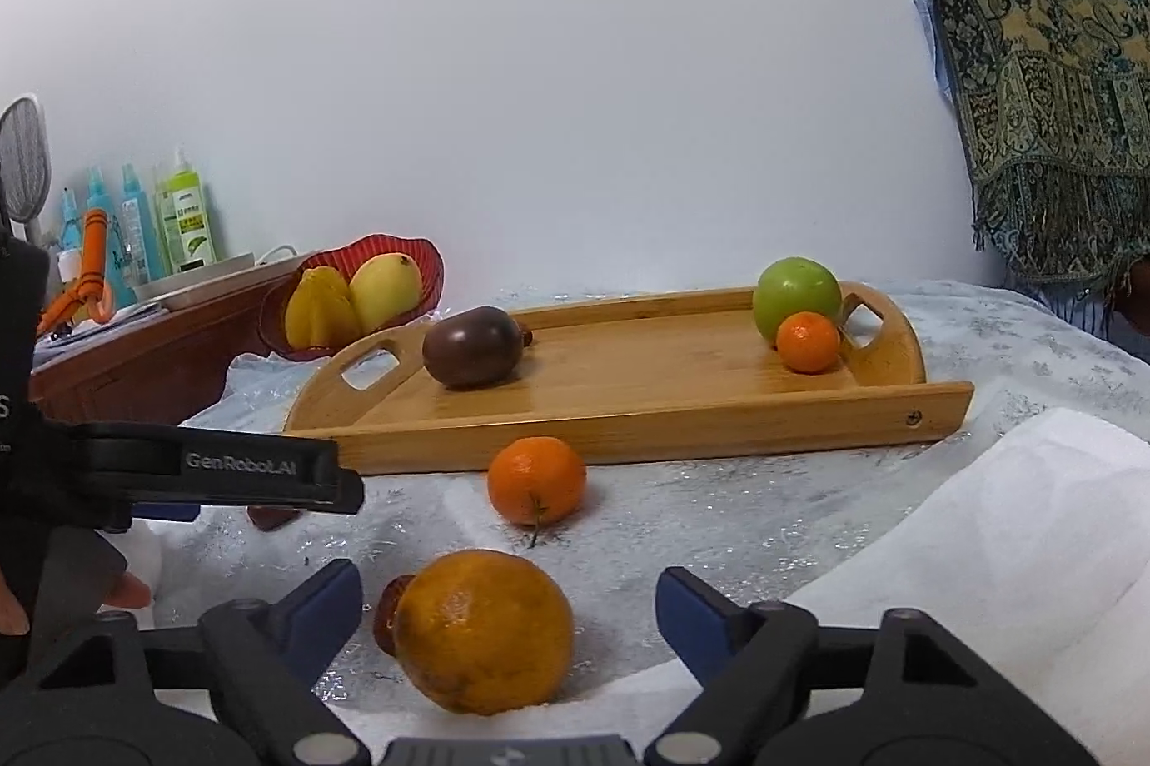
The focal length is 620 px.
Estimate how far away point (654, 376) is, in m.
0.360
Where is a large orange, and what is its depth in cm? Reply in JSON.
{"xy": [482, 630], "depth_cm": 15.4}
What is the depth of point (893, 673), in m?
0.067
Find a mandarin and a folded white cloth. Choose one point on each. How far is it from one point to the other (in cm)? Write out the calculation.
Mandarin: pixel (536, 479), depth ≈ 24.2 cm
Folded white cloth: pixel (1018, 558), depth ≈ 15.8 cm
Difference across the image ≈ 16.7 cm
Depth difference = 24.2 − 15.8 = 8.4 cm
Distance = √(difference across the image² + depth difference²) = √(16.7² + 8.4²) = 18.7 cm
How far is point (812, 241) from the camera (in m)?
0.720
